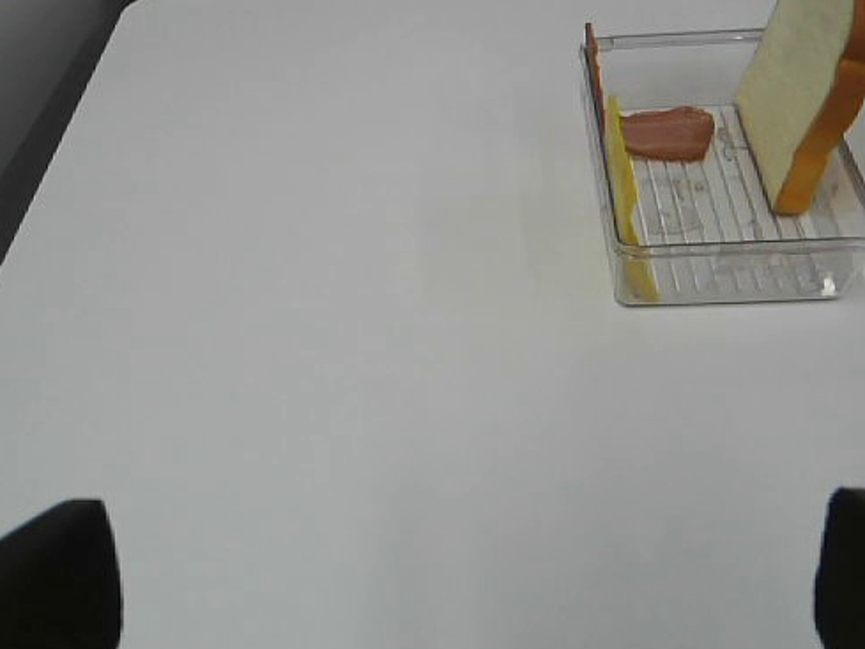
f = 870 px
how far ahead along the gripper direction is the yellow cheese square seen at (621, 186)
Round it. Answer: About 37 cm.
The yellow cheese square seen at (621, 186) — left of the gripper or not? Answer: No.
